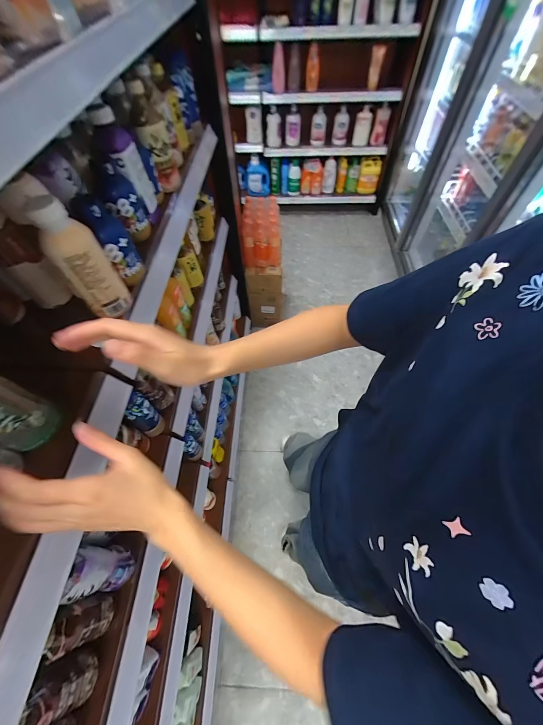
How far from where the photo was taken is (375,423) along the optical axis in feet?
1.084

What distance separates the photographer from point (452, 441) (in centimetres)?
20.5

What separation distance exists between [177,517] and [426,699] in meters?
0.229

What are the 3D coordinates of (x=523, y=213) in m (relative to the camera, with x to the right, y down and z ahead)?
(0.960, -0.565, 1.064)

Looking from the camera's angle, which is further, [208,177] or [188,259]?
[208,177]

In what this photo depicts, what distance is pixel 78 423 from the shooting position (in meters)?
0.273

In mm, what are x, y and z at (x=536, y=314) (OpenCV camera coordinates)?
(182, -33, 192)

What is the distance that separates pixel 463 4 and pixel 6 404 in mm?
2598

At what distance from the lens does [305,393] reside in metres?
1.637

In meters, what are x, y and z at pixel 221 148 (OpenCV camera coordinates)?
(-0.188, -0.799, 1.042)

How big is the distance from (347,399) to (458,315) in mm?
1475

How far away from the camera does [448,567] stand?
18.7 cm

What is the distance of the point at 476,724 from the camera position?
0.157 meters

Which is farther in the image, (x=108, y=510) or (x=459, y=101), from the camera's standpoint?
(x=459, y=101)

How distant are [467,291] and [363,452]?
0.215m

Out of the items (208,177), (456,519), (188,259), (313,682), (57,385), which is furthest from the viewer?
(208,177)

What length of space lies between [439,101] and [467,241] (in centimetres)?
142.0

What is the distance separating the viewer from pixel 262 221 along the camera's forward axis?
1381 mm

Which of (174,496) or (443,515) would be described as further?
(174,496)

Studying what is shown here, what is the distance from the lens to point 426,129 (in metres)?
2.059

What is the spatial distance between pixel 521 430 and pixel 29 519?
1.213ft

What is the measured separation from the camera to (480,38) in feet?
3.488

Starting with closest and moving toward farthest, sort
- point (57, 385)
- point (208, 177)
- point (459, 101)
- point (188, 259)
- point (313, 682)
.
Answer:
point (313, 682)
point (57, 385)
point (188, 259)
point (208, 177)
point (459, 101)
